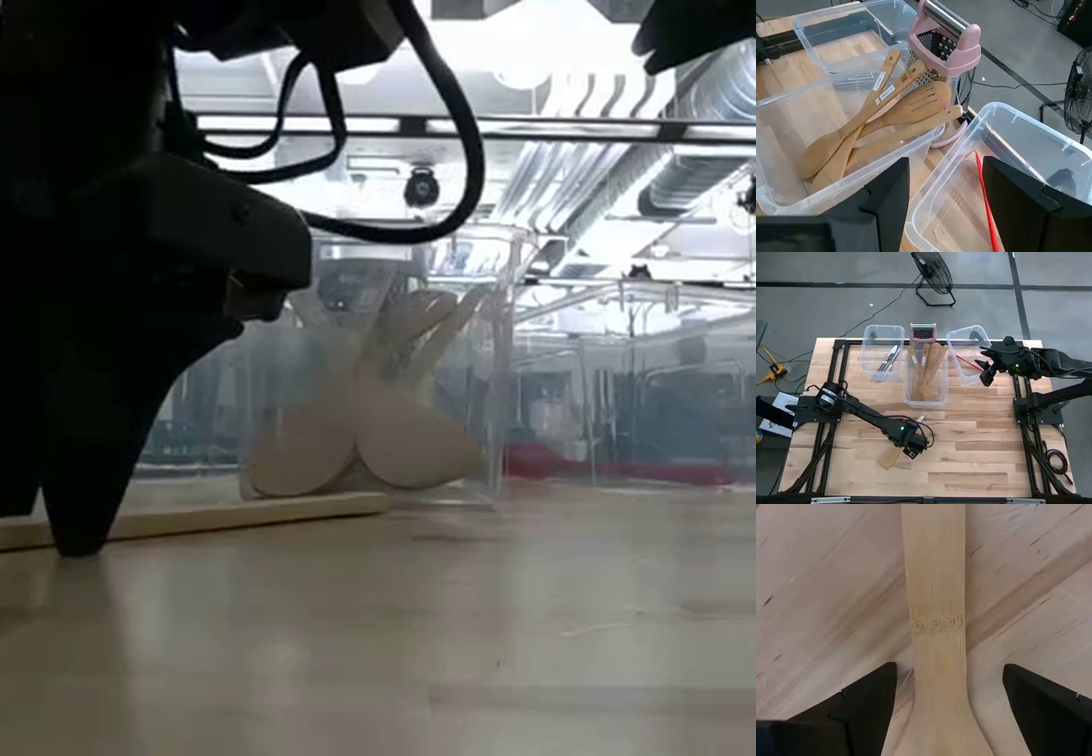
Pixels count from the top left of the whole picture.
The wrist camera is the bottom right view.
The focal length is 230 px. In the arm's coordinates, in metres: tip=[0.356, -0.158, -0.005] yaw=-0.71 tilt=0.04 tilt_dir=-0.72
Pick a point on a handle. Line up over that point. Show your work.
Handle: pixel (933, 611)
Spot straight below the gripper: (950, 674)
Gap right in the picture ≈ -0.009 m
Gap up in the picture ≈ 0.034 m
Picture right, in the arm's axes = (cos(yaw), sin(yaw)) = (cos(-0.71), sin(-0.71)) = (0.758, -0.652)
Picture up, in the arm's axes = (-sin(yaw), cos(yaw)) = (0.652, 0.758)
Move = gap right × picture right + gap up × picture up = -0.009 × (0.758, -0.652) + 0.034 × (0.652, 0.758) = (0.015, 0.032) m
Target = tip + move = (0.356, -0.158) + (0.015, 0.032) = (0.371, -0.126) m
Distance to move = √(0.015² + 0.032²) = 0.035 m
Lined up already (within 0.02 m)? 0.035 ≥ 0.02, so no
